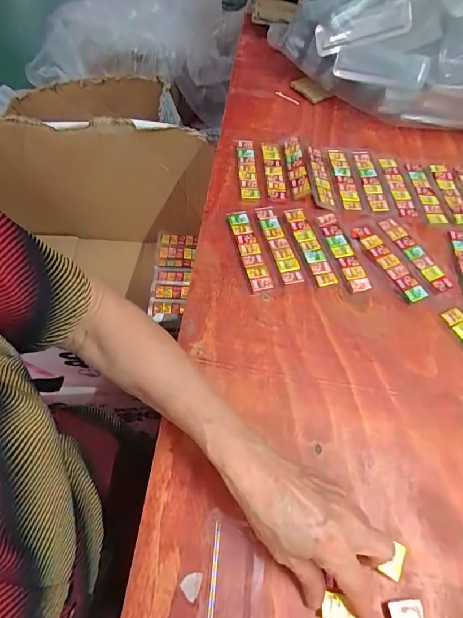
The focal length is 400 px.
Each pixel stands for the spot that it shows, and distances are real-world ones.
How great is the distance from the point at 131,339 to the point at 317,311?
0.218 m

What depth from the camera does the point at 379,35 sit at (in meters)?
0.590

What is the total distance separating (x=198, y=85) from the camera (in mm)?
1368

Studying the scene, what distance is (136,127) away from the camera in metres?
0.716

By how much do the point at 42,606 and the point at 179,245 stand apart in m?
0.676

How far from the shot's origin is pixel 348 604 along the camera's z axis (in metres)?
0.324

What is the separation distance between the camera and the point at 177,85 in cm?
139.4

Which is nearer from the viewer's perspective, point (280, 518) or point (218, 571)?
point (280, 518)

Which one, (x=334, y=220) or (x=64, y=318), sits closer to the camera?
(x=64, y=318)

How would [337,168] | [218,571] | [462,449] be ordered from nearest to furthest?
1. [218,571]
2. [462,449]
3. [337,168]

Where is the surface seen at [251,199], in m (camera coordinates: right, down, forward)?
(0.027, -0.151, 0.537)

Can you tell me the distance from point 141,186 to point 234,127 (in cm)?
29.4

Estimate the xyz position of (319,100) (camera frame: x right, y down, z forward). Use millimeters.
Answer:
(151, -361, 666)

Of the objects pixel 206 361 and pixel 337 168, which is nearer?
pixel 206 361

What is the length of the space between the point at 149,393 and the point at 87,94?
1177 mm

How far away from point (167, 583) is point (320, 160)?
1.749 ft

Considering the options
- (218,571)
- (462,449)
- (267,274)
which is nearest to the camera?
(218,571)

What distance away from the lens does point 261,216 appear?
519 mm

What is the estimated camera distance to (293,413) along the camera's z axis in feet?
1.316

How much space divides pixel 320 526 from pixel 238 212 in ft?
1.184

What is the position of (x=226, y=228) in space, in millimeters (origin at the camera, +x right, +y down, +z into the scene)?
(-7, -106, 512)

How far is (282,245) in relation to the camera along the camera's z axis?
49.6 centimetres

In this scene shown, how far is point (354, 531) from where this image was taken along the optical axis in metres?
0.303
